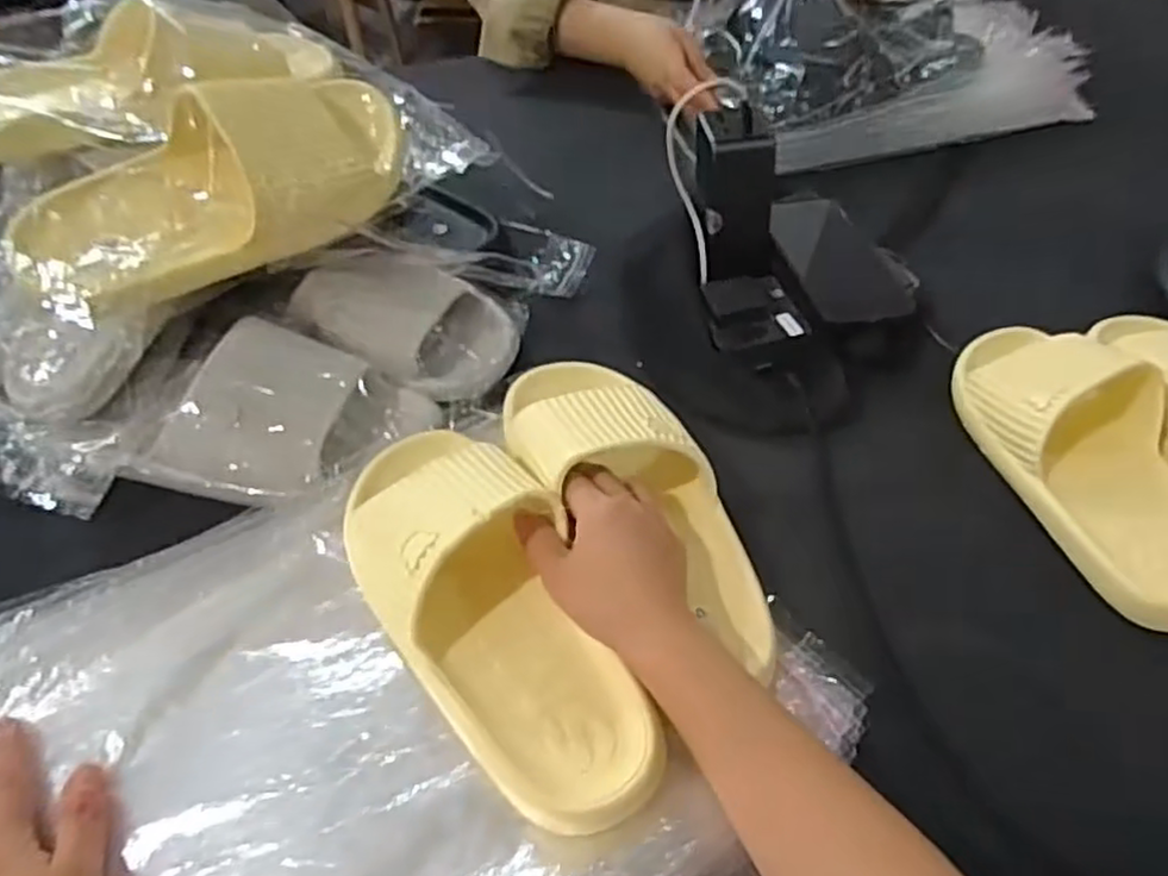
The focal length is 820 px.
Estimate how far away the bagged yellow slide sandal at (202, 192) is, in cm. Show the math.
Edge pixels: (8, 255), (399, 117)
Actual size ~ 26.6 cm
Apparent size = sqrt((399 - 8)**2 + (255 - 117)**2) = 415 px
Distance from the camera = focal length * actual size / apparent size = 820 * 26.6 / 415 = 52.6 cm
